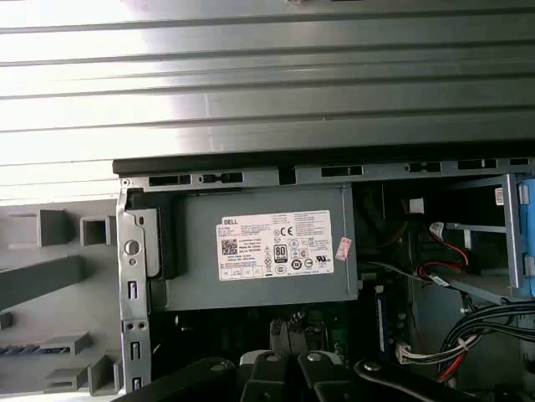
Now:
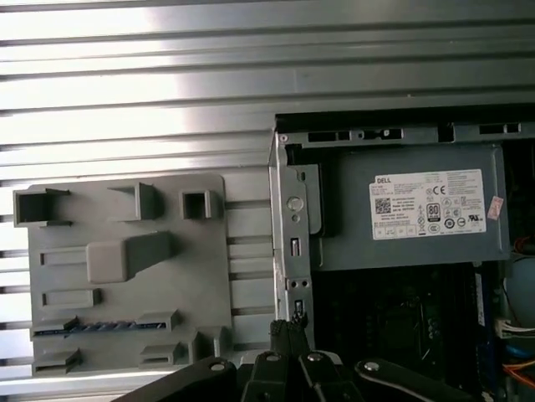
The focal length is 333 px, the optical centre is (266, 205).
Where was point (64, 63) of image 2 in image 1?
out of view
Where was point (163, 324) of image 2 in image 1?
[67, 349]
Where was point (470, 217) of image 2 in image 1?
[317, 258]
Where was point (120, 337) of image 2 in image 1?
[30, 360]
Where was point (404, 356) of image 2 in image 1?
hidden
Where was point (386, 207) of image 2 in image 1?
[233, 248]
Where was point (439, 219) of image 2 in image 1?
[286, 260]
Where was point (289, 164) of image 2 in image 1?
[127, 209]
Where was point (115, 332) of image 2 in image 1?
[22, 356]
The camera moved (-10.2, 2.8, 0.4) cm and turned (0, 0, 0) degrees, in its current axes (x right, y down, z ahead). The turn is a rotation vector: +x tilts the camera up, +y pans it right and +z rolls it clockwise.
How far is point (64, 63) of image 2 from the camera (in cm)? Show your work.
Match in image 1: out of view, so can't triangulate
Depth ≈ 37.2 cm
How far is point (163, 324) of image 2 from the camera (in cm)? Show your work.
Match in image 1: (67, 349)
Lens distortion: small
With the camera's turn undone = (67, 349) rotated by (0, 0, 0) degrees = (67, 349)
Shift in x = 67 - 163 = -96 px
Pixels from centre = 67 - 266 = -199 px
Depth = (focal length · move right - pixels from centre · move ahead) / shift = (333 · (-10.2) - (-199) · 0.4) / (-96) = (-3396.6 - (-79.6)) / (-96) = -3317 / (-96) = 34.6 cm
